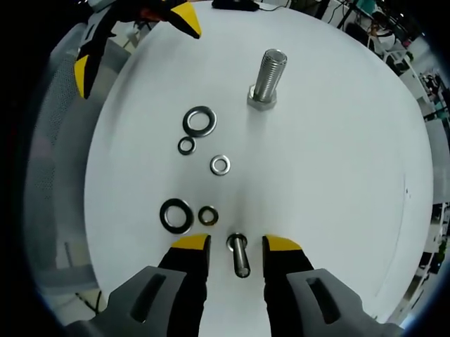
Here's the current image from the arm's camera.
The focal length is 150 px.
The span of the small washer at (204, 208) from edge to edge is 2 centimeters.
Measured point to point, the small washer at (204, 208) and the large bolt at (261, 97) are 12 centimeters apart.
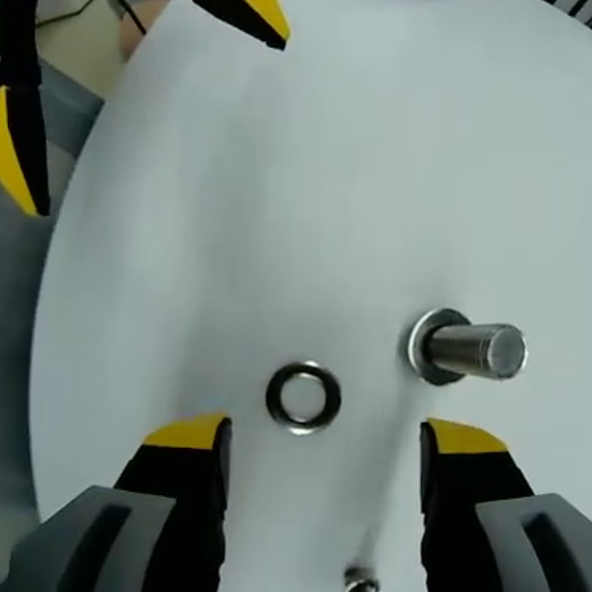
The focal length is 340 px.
The span of the washer at (302, 427) from edge to edge is 3 centimeters.
